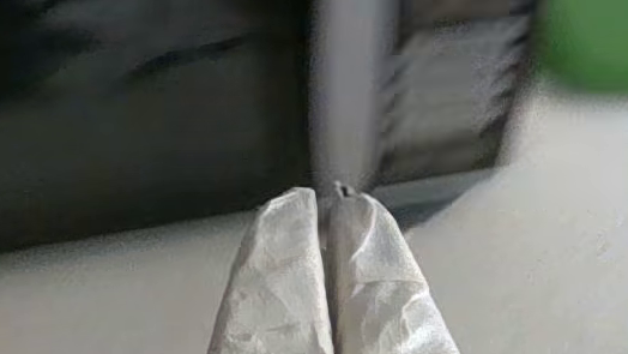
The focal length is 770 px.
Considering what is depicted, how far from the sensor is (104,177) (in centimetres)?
46.1

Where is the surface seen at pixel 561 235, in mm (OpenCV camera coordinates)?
(163, 40, 528)

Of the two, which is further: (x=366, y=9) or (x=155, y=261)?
(x=155, y=261)

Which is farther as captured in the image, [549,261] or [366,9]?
[549,261]

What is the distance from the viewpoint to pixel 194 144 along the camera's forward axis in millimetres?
456

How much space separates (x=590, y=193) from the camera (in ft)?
1.800

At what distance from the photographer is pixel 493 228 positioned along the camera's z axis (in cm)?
52.9

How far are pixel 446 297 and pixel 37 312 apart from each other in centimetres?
26.2

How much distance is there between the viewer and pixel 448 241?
1.716 feet

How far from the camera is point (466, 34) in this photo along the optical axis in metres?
0.428

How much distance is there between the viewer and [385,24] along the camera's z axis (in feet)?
1.330

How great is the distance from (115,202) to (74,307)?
7.4cm

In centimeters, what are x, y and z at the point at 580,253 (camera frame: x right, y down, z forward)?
(17.3, 5.1, 51.9)

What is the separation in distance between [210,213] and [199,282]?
0.047 meters

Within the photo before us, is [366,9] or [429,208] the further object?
[429,208]

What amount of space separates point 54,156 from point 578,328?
333 mm

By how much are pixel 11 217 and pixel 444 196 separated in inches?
11.22

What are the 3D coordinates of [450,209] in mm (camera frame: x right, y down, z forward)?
(92, 23, 541)

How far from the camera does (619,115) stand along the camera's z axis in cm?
59.1

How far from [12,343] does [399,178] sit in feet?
0.877

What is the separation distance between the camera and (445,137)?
0.486 m
